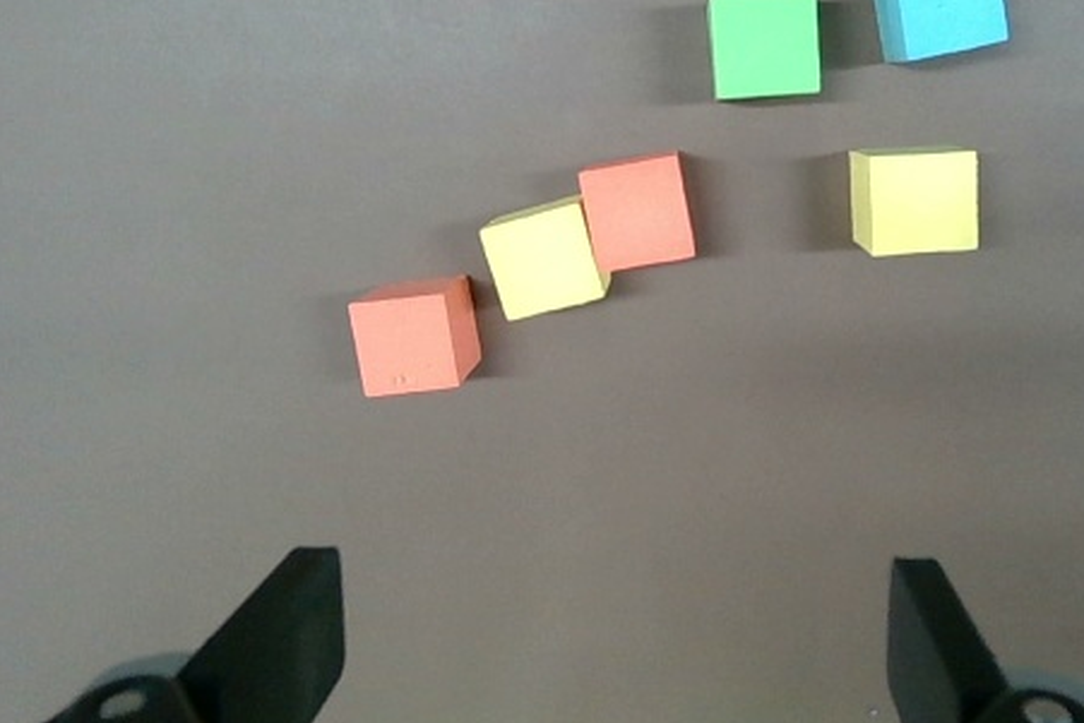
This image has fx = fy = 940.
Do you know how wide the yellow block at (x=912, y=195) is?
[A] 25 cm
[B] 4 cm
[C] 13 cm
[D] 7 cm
[D] 7 cm
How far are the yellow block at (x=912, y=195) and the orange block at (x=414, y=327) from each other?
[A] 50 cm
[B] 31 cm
[B] 31 cm
